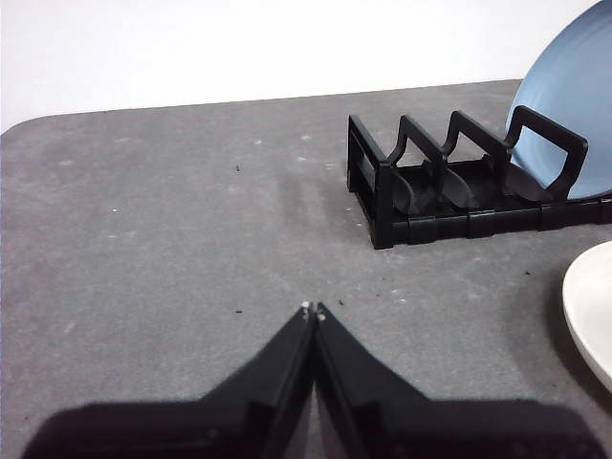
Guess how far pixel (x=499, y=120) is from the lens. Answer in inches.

24.3

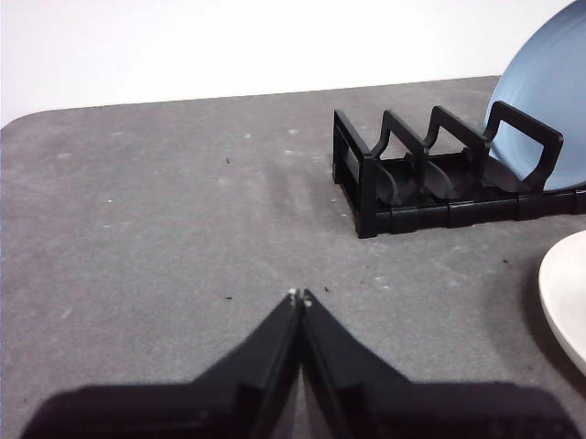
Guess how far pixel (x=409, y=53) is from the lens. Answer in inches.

29.8

